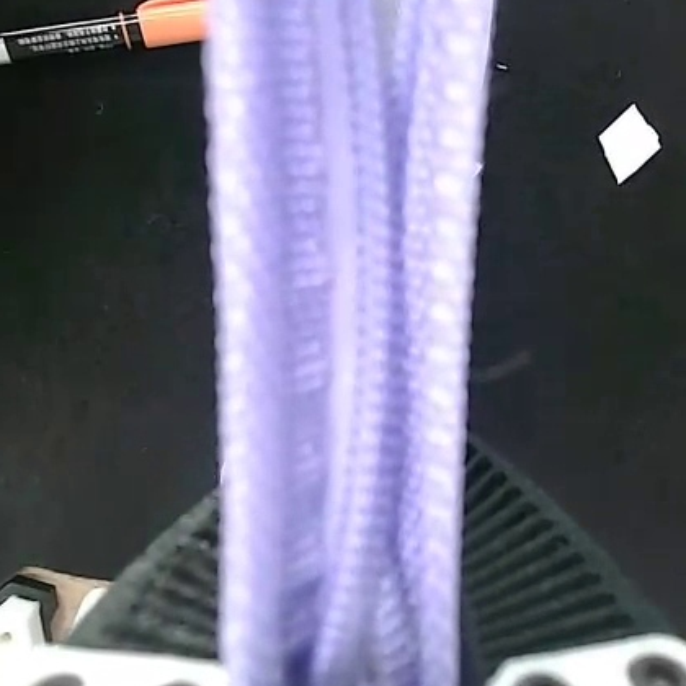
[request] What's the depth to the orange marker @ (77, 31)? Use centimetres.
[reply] 24.6
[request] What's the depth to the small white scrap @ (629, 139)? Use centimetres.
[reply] 29.6
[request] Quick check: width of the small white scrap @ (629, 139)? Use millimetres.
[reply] 22
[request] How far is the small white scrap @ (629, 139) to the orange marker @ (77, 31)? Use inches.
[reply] 8.0
